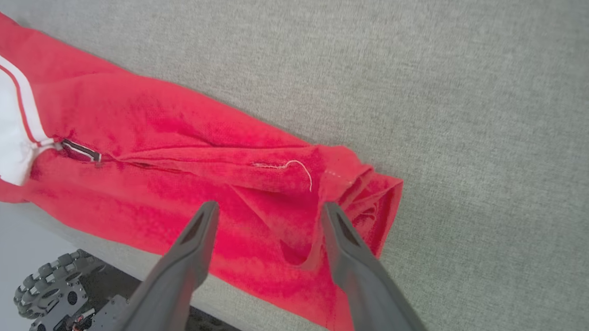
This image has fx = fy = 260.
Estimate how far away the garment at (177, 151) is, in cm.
20.4
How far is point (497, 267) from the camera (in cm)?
14.5
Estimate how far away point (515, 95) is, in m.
0.151
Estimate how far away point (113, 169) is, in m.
0.211
